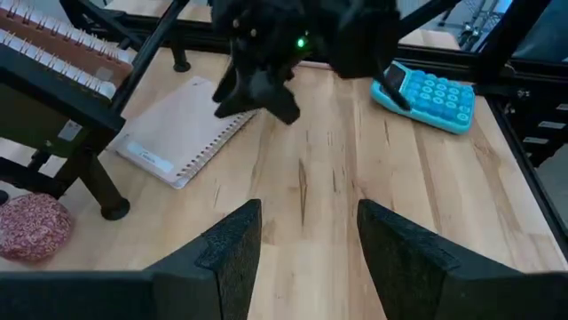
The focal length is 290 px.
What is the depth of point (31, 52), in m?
0.201
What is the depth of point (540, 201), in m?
0.358
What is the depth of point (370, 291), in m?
0.282
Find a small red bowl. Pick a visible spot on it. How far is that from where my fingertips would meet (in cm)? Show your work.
Where the fingertips would meet: pixel (313, 213), depth: about 11.0 cm
Small red bowl: pixel (31, 226), depth: about 26.2 cm
Forward = object depth - fingertip depth = 26.2 - 11.0 = 15.2 cm
Right of the fingertips: about -24.5 cm
Down from the fingertips: about 3.9 cm
Total distance = sqrt(forward^2 + right^2 + down^2) = sqrt(15.2^2 + (-24.5)^2 + 3.9^2) = 29.1 cm
